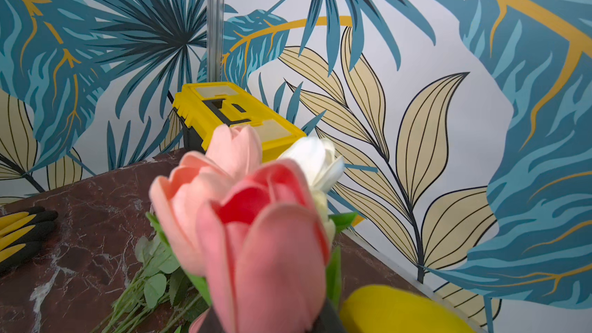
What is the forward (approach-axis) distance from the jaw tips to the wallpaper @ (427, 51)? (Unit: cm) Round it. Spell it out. Thirty-three centimetres
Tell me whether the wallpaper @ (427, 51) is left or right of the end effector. Right
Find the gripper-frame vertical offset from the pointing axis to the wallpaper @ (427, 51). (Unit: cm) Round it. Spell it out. Up by five centimetres
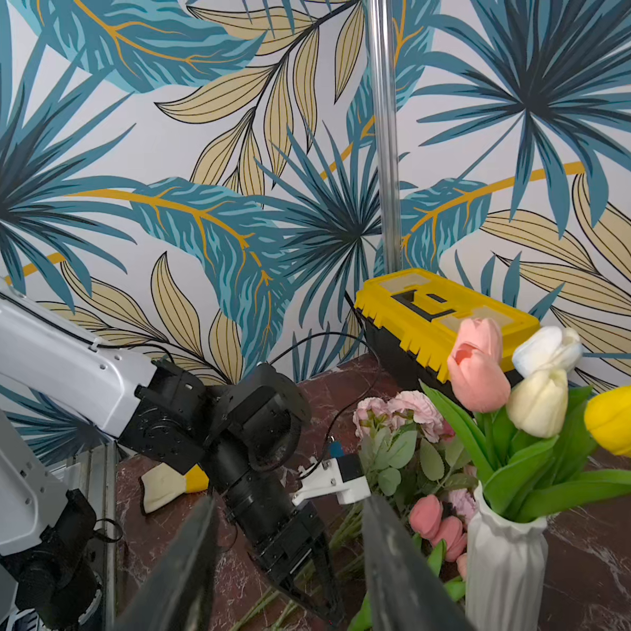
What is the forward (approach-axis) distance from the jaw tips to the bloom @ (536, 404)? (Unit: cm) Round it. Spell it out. Twelve centimetres
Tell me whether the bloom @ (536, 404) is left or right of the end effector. Right
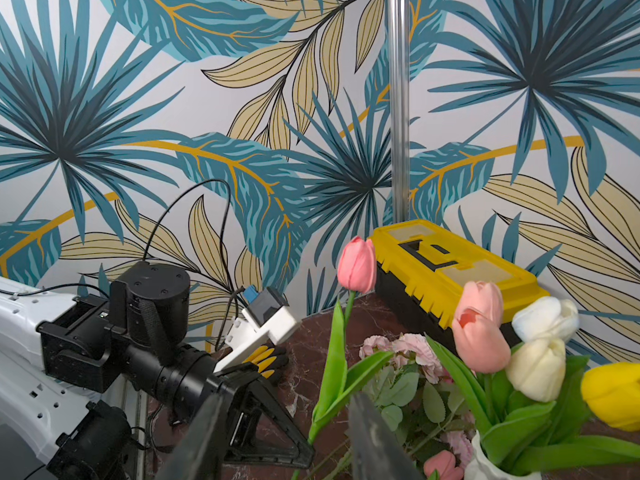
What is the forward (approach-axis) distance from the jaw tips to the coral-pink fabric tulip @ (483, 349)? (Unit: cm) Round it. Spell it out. Ten centimetres
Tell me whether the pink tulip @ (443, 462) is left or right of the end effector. Right
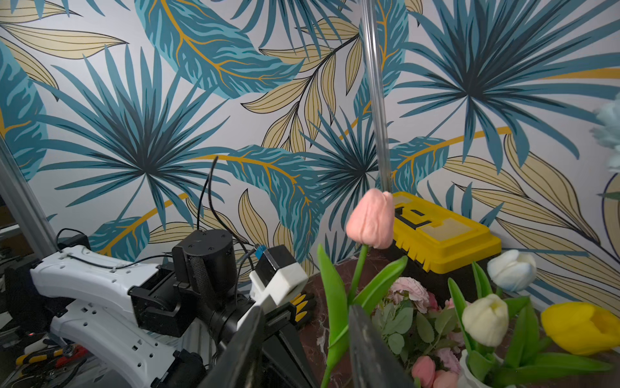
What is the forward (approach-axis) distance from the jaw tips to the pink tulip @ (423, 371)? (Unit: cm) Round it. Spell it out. Fifteen centimetres
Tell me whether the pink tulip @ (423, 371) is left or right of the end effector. Right
